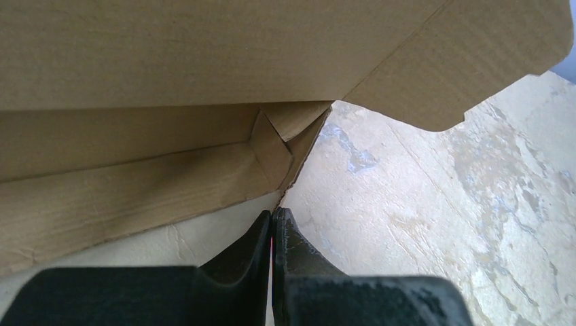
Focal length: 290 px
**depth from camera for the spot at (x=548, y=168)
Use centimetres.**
30.1 cm

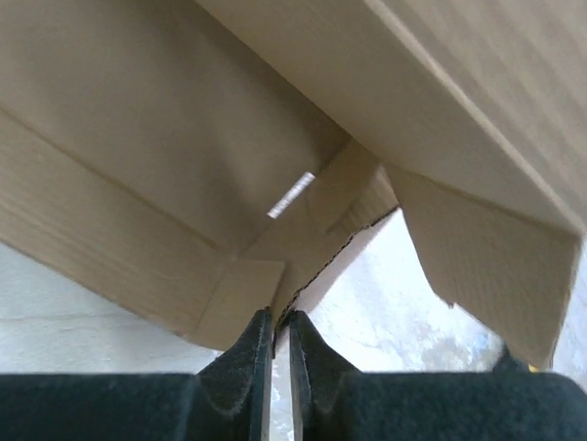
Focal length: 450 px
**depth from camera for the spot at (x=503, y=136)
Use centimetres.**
7.0 cm

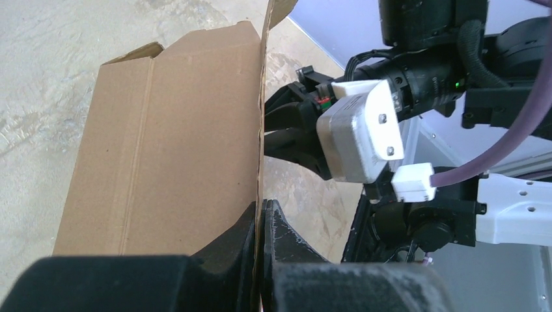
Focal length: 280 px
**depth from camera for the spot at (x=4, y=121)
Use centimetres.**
24.0 cm

